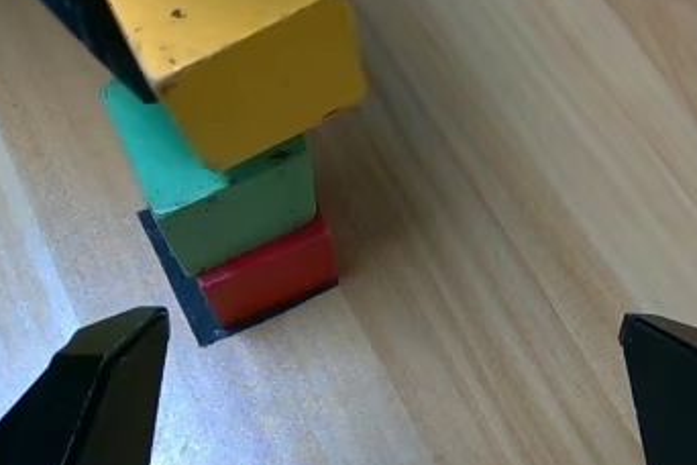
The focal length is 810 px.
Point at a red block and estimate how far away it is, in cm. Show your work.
Pixel: (290, 268)
Opposite edges: (211, 307), (330, 245)
Span in the image = √((330 - 211)² + (307 - 245)²) = 134 px
Real span ≈ 3.9 cm
Distance from the camera = focal length × real span / span in the image = 810 × 3.9 / 134 = 23.6 cm
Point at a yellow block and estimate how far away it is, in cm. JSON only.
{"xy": [231, 9], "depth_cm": 14.7}
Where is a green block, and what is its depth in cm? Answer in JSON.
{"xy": [212, 217], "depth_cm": 19.4}
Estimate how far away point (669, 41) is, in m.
0.29
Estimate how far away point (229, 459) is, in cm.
24.3
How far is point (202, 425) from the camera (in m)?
0.25
